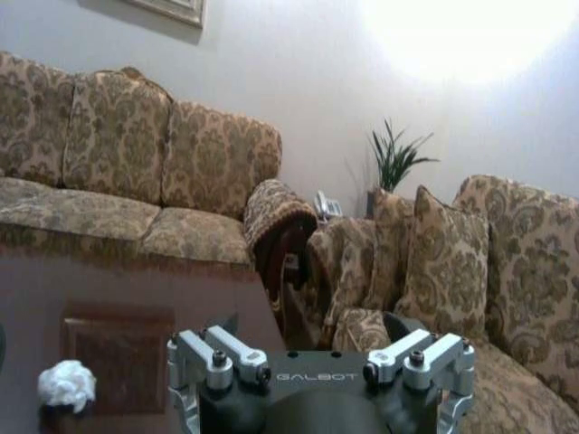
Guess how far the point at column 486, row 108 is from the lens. 9.1 feet
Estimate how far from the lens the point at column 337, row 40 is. 7.8 feet
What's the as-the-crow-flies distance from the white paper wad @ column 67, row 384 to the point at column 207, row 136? 5.3 feet
